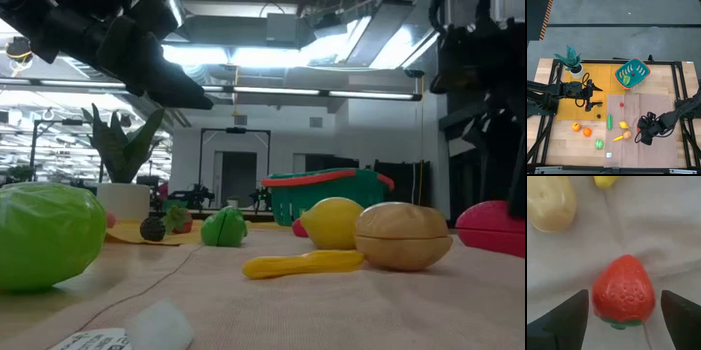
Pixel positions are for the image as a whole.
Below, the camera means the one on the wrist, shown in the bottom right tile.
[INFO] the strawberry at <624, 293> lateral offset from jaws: Left: 0.3 cm.
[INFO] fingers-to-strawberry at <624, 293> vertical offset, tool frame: Up: 0.5 cm.
